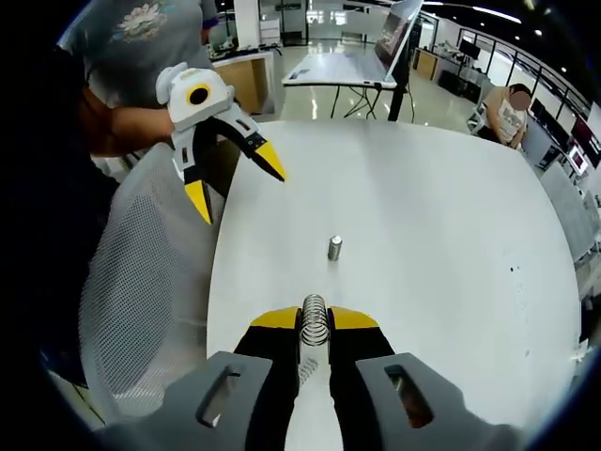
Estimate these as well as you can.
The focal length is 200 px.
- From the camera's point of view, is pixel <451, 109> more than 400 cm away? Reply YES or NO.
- NO
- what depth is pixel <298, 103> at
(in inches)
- About 83.9 in
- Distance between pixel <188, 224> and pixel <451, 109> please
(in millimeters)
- About 3835 mm
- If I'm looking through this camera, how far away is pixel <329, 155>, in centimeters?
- About 41.8 cm
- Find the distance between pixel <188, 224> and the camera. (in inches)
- About 10.8 in
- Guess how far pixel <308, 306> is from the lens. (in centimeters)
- About 11.7 cm
